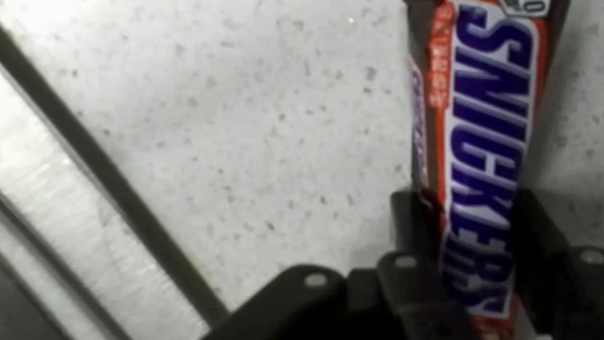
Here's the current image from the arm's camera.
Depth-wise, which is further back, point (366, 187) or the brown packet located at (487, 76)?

point (366, 187)

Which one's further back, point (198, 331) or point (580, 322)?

point (198, 331)

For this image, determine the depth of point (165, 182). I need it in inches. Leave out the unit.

7.0

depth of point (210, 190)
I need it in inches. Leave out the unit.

7.0

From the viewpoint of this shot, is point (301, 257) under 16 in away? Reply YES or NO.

YES.

